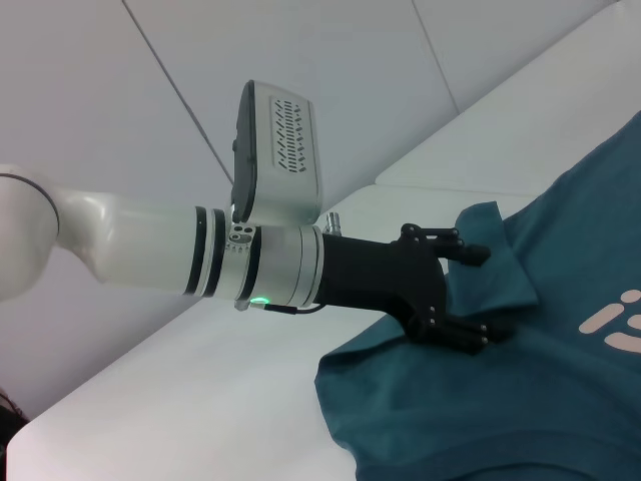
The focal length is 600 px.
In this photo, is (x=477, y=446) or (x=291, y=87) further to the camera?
(x=291, y=87)

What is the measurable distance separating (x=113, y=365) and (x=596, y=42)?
0.85m

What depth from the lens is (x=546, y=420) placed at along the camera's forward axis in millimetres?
367

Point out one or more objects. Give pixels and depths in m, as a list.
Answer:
- pale wall (381, 60): 0.912 m

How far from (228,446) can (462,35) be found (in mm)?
737

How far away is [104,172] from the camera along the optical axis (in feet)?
2.53

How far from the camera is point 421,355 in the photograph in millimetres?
480

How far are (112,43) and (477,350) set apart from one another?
0.58 meters

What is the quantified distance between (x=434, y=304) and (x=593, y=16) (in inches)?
33.95

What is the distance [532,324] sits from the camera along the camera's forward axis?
45.5 cm

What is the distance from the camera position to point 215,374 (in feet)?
2.05

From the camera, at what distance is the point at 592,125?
2.309ft

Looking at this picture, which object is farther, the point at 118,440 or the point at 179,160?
the point at 179,160

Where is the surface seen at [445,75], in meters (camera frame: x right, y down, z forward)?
(0.188, -0.264, 0.967)

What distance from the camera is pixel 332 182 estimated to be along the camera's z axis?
2.981 ft

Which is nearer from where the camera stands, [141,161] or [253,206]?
[253,206]

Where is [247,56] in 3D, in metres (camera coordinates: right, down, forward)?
(-0.106, -0.251, 0.824)

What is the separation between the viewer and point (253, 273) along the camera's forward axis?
0.40 metres
